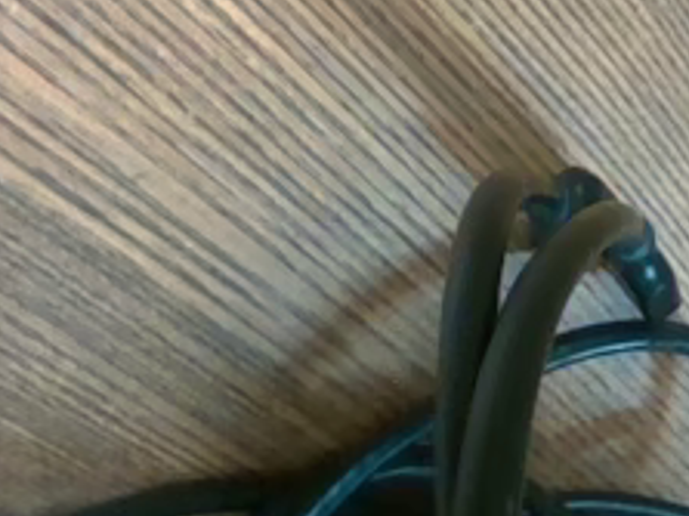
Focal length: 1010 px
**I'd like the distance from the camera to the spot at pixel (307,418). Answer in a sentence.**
I'd estimate 7.1 in.

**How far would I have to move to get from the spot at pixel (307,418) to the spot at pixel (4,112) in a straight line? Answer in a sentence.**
That's roughly 2.8 in.

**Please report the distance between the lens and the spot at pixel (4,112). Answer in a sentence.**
The depth is 5.7 in.

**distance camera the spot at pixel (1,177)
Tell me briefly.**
About 5.8 in from the camera.

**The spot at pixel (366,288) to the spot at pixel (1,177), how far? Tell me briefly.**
2.3 in

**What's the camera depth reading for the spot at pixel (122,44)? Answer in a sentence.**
I'd estimate 5.7 in.

